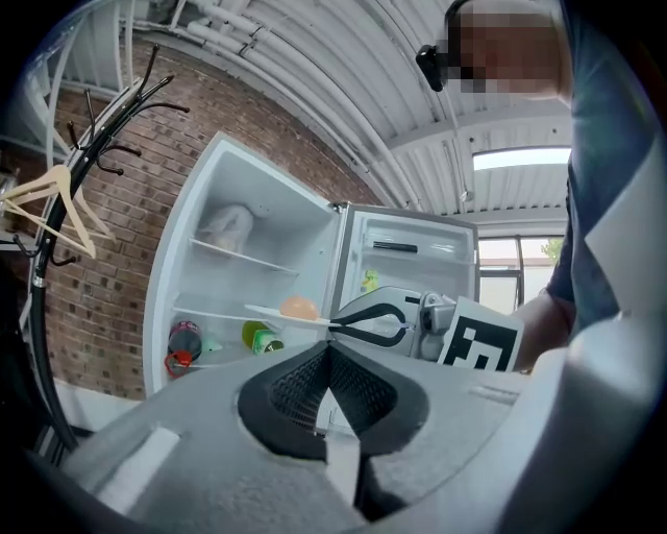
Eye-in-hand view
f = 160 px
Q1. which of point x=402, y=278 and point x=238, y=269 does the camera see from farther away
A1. point x=238, y=269

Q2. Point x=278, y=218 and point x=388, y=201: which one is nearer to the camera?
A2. point x=278, y=218

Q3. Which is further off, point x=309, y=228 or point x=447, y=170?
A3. point x=447, y=170

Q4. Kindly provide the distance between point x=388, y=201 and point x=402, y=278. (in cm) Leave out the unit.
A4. 204.8

